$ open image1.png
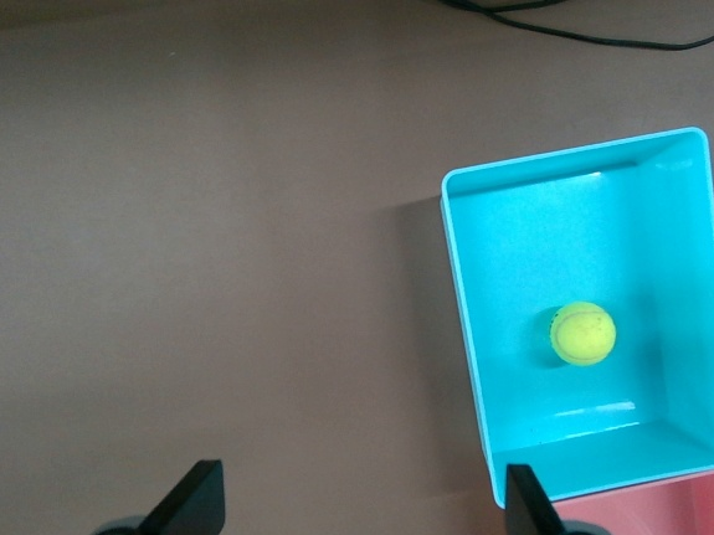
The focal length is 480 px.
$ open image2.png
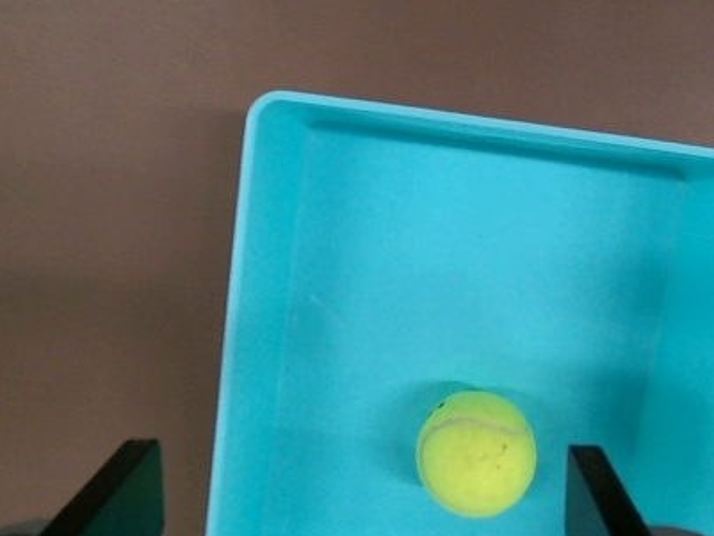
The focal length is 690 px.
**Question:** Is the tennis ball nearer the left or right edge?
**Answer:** right

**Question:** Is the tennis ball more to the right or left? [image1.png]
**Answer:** right

